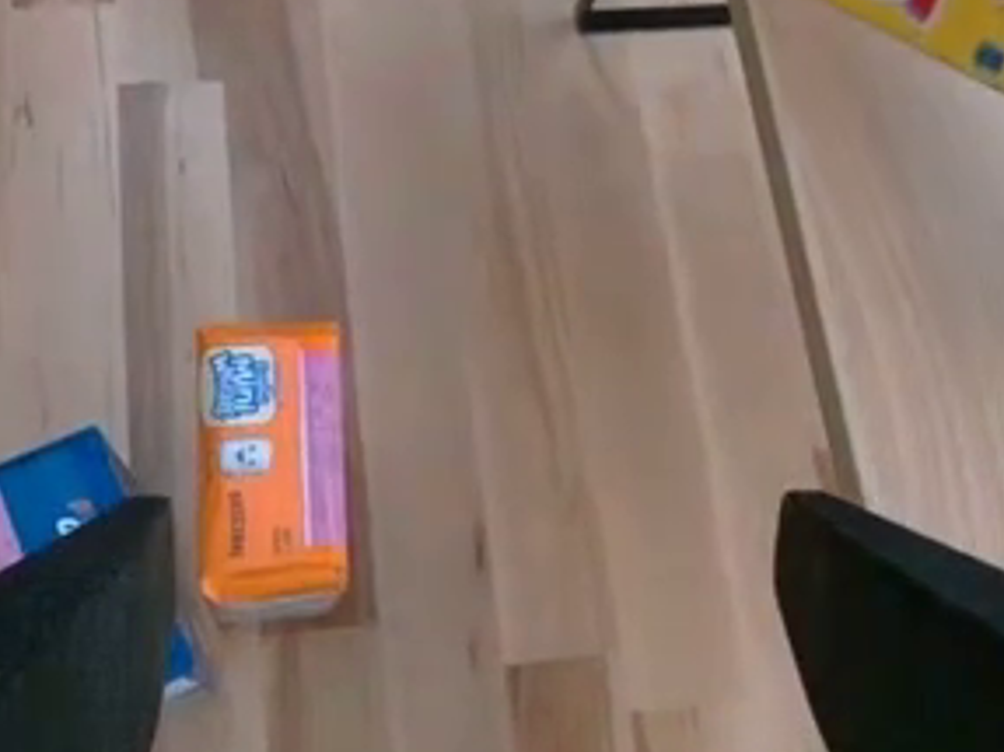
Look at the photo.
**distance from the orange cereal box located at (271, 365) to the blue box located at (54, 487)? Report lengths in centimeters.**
Around 6.6 centimeters.

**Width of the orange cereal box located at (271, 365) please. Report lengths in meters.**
Something like 0.038 meters.

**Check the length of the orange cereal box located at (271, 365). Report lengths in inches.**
Roughly 3.1 inches.

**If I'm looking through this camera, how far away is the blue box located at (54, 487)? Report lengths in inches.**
Around 11.8 inches.

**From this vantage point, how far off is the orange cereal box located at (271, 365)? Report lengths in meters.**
Roughly 0.314 meters.

